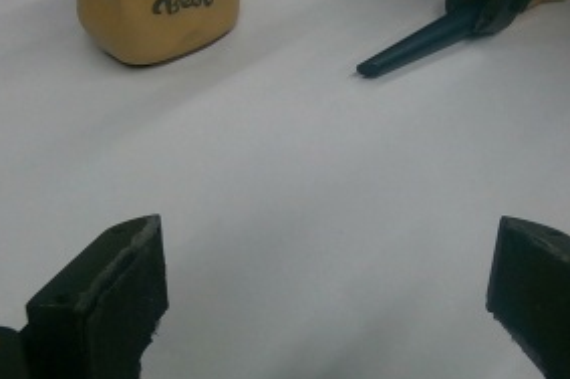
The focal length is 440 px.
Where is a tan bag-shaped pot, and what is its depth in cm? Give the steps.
Location: (156, 15)
Opposite edges: (79, 18), (236, 18)
Size in the image = 236 - 79 = 157 px
True size ~ 7.9 cm
Distance from the camera = focal length * true size / size in the image = 440 * 7.9 / 157 = 22.1 cm
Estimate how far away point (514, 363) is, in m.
0.152
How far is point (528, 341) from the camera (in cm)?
8.5
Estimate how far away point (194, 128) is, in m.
0.208
